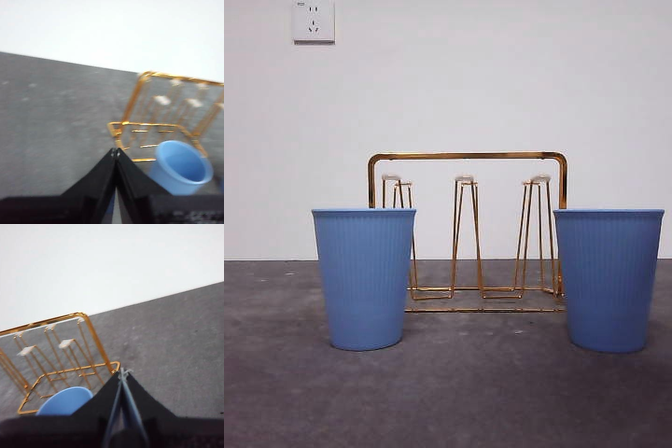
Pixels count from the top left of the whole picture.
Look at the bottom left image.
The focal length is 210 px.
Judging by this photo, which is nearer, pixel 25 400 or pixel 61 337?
pixel 25 400

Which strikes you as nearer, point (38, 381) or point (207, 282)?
point (38, 381)

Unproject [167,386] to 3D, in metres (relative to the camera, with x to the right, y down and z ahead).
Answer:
(0.104, 0.096, 0.393)

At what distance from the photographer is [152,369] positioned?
0.45m

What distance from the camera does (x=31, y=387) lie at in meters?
0.53

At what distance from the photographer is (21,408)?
492mm

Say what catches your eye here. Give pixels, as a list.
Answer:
- rack (40, 359)

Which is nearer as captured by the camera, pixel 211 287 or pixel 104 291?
pixel 211 287

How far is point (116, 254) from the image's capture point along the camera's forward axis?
725 millimetres

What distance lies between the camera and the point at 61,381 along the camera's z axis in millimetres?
527

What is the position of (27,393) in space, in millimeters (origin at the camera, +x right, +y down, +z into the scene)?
(-204, 140, 527)

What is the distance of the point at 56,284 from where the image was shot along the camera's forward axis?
0.82m

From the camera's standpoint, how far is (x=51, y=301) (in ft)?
2.82

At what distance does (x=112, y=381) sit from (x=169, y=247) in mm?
681

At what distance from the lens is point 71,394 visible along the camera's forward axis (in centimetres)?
31.9

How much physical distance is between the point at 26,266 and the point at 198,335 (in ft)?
2.16

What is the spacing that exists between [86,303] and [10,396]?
435mm

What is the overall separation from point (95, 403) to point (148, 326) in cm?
53.7
